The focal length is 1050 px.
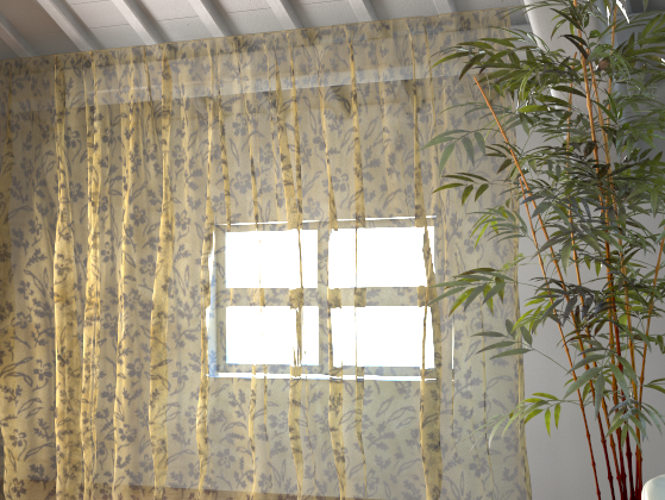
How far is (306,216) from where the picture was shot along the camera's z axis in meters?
13.9

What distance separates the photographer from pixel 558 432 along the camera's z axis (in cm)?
578

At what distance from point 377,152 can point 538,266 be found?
7.67 meters

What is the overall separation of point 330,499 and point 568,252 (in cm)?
1024

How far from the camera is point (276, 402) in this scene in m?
13.8

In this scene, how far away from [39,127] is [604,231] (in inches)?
538

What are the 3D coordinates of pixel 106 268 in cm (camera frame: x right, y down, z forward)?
(-323, 26, 1526)

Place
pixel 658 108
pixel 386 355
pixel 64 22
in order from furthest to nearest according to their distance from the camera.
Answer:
pixel 386 355, pixel 64 22, pixel 658 108

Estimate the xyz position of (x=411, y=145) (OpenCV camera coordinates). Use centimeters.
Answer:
(99, -131, 1320)

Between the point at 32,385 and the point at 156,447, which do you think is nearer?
the point at 32,385

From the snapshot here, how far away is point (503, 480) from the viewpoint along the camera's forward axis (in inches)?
476

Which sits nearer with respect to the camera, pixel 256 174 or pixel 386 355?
pixel 386 355

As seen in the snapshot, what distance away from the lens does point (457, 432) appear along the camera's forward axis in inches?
480

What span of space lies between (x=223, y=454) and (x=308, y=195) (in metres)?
3.59

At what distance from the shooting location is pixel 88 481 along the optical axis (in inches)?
820

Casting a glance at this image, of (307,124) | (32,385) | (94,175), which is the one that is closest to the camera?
(307,124)

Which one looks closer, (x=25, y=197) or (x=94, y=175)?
(x=25, y=197)

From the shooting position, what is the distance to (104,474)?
15.1 meters

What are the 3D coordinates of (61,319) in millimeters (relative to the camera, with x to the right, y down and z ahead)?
(-6013, 1528, 23750)

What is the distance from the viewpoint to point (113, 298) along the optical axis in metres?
15.4

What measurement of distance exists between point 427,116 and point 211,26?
707 centimetres

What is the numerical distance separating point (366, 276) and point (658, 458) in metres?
7.97

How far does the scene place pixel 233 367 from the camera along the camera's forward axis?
13.2 meters
